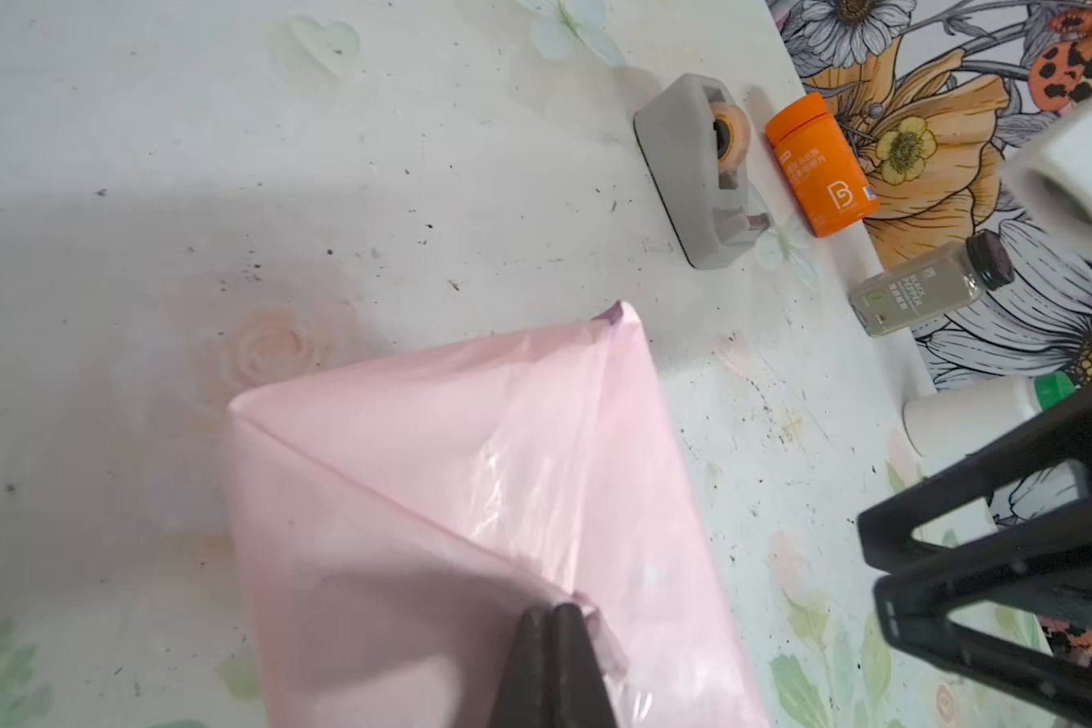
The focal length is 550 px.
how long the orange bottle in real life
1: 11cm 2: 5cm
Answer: 1
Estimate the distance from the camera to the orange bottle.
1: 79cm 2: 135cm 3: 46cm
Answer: 3
